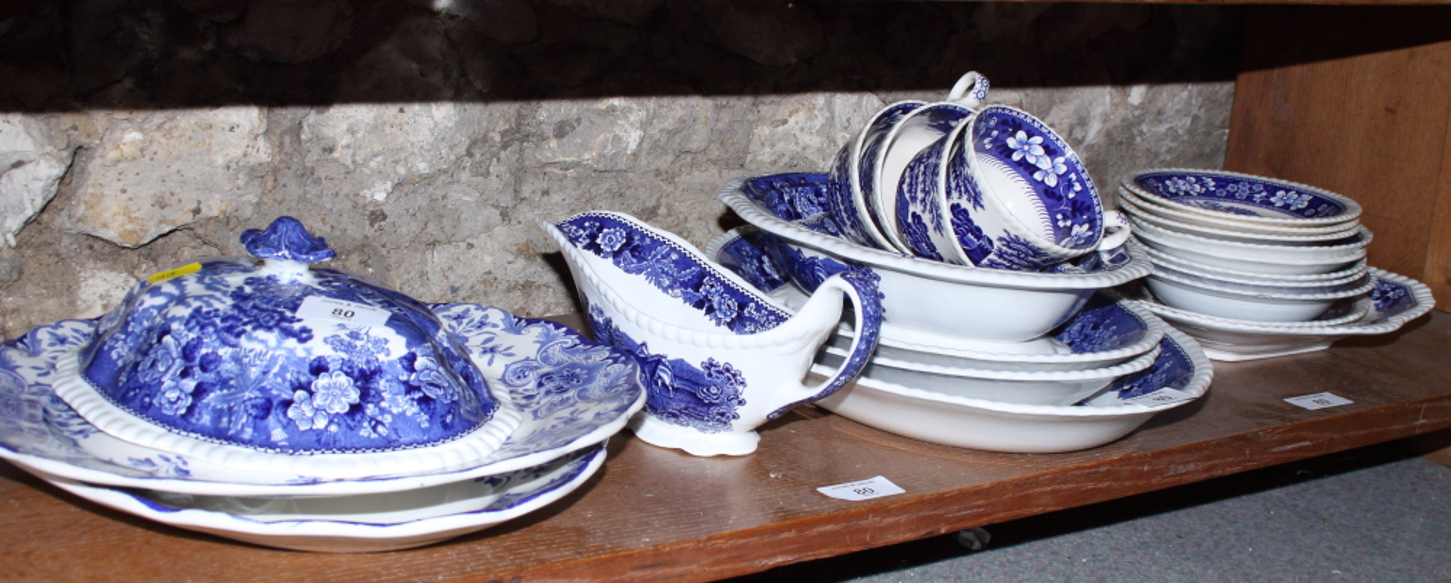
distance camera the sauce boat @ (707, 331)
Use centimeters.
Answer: I'd say 73.7 centimeters.
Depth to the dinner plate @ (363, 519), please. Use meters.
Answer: 0.630 meters or so.
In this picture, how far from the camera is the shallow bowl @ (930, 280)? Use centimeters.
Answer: The shallow bowl @ (930, 280) sits about 74.4 centimeters away.
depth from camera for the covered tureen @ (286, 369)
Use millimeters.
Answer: It's roughly 616 millimeters from the lens.
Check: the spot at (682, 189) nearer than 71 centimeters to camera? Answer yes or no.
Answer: no
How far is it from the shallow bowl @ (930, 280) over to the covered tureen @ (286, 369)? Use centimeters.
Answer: I get 32.9 centimeters.
